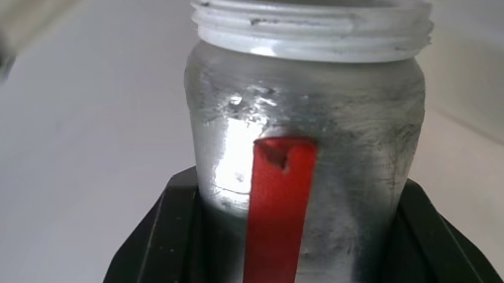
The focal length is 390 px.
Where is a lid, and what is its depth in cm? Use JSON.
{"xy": [288, 20], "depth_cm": 5.6}
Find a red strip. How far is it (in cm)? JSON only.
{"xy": [283, 163], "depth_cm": 6.1}
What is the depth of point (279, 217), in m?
0.065
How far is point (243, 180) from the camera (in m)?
0.066
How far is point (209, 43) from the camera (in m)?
0.066
